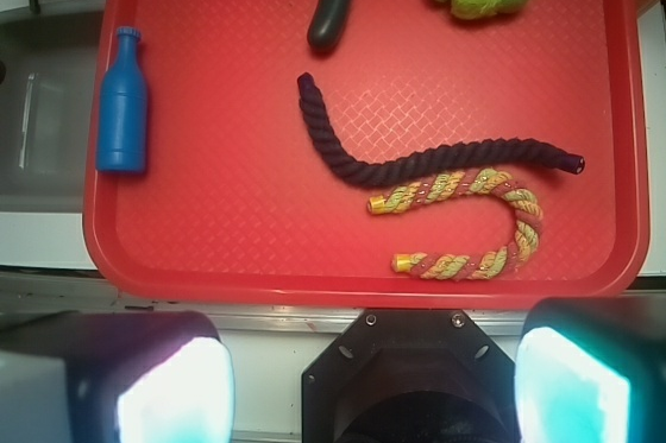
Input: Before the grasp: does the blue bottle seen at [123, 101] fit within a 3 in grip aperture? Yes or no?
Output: yes
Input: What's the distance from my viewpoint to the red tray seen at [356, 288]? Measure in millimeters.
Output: 275 mm
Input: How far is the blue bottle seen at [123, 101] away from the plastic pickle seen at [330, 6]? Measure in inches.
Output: 6.5 in
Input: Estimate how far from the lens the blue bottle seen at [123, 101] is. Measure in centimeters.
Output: 27.3 cm
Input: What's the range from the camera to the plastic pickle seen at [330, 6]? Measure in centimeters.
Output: 28.6 cm
